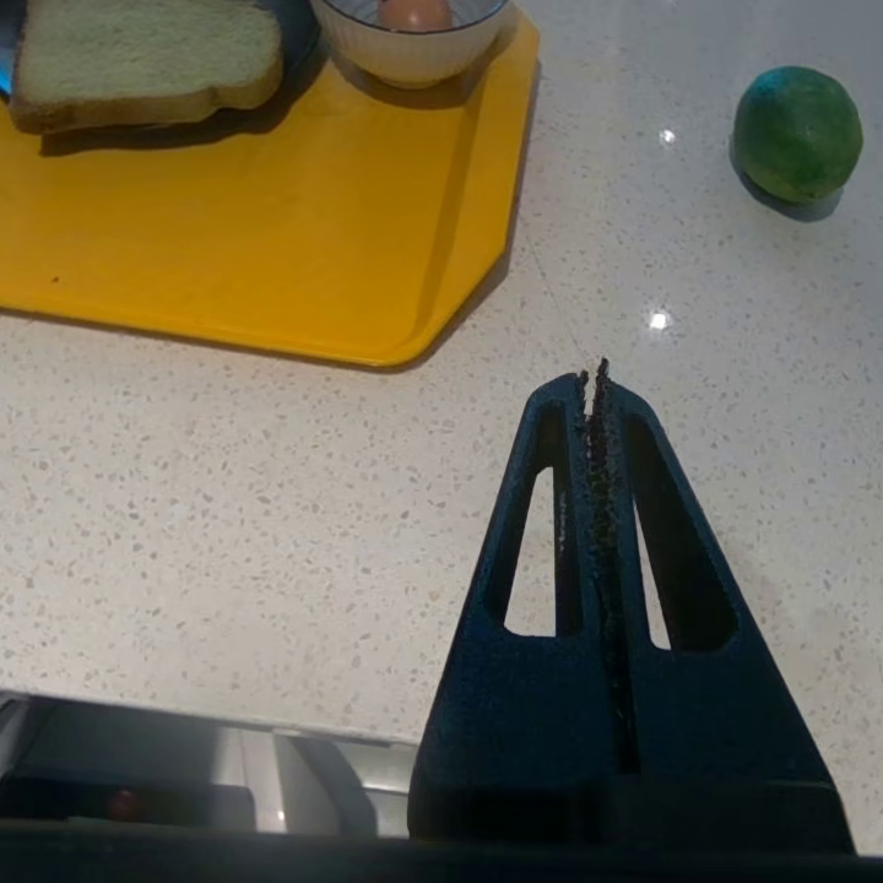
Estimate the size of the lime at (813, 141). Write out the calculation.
True span ≈ 7.1 cm
Edge pixels: (737, 109), (856, 159)
Span in pixels = √((856 − 737)² + (159 − 109)²) = 129 px
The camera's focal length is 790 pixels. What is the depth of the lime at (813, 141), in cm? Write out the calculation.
Depth = focal length × true span / span in pixels = 790 × 7.1 / 129 = 43.5 cm
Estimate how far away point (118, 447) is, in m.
0.359
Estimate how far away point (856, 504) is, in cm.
38.5
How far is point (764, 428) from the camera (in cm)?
39.8
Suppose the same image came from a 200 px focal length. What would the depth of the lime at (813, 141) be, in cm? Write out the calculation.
Depth = focal length × true span / span in pixels = 200 × 7.1 / 129 = 11.0 cm
